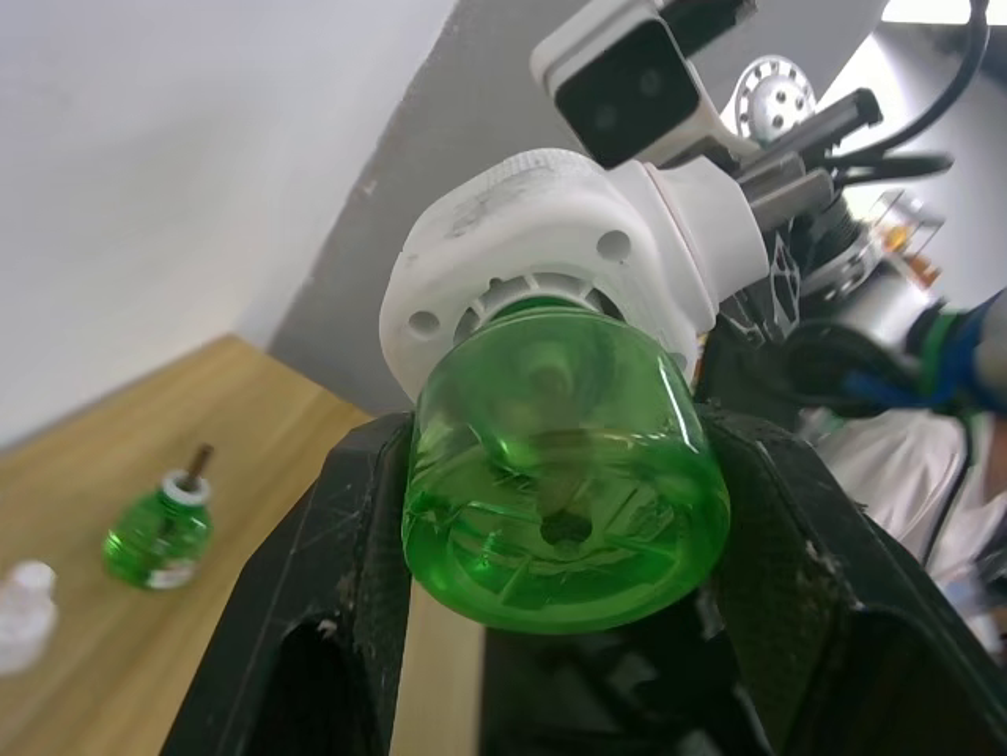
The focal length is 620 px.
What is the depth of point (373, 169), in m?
0.663
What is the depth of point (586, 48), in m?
0.187
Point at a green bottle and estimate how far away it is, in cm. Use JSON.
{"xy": [568, 511], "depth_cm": 7.6}
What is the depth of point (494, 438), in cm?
7.4
